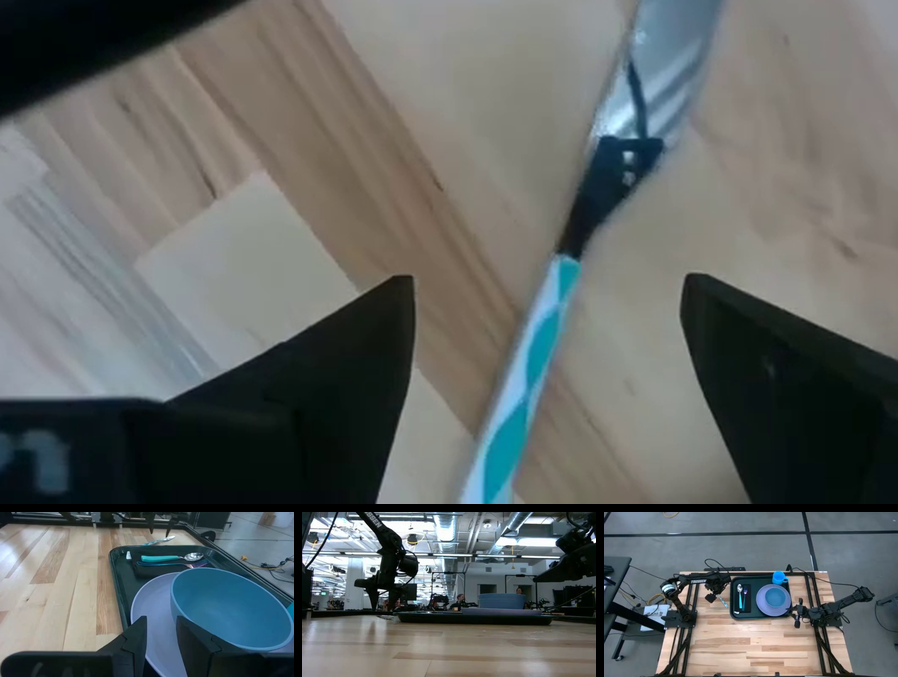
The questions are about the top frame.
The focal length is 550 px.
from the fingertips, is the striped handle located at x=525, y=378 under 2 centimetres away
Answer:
no
